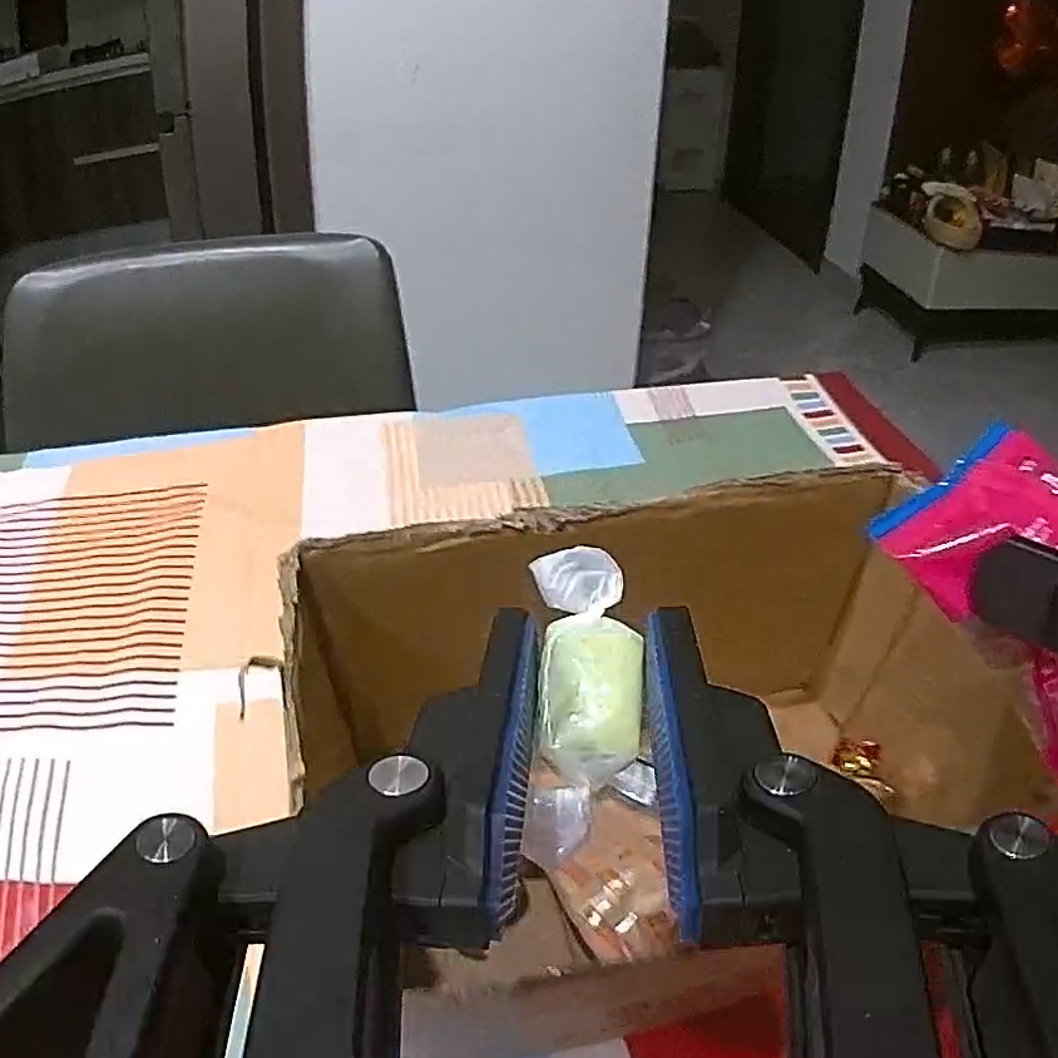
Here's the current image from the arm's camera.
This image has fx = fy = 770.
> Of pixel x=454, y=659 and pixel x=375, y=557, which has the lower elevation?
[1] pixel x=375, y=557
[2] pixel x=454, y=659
[2]
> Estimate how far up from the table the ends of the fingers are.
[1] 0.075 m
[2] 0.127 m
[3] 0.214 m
[3]
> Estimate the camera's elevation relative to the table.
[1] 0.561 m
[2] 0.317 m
[2]
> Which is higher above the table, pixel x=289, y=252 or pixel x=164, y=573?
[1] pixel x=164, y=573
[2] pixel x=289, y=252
[2]
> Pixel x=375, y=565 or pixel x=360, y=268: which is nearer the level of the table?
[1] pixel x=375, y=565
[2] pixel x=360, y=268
[2]
